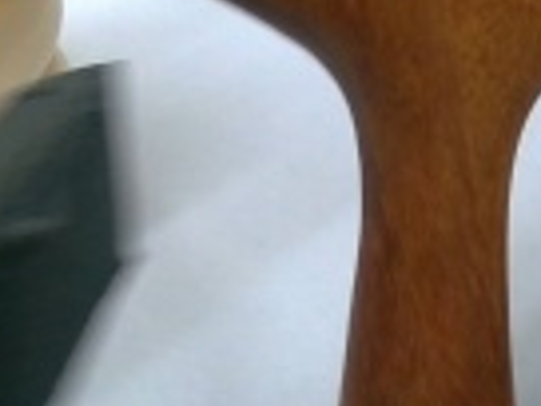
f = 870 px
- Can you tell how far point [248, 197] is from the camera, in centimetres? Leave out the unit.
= 25.0
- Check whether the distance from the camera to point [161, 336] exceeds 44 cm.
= no
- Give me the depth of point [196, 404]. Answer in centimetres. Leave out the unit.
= 20.4
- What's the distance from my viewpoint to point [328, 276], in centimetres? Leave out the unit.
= 22.9
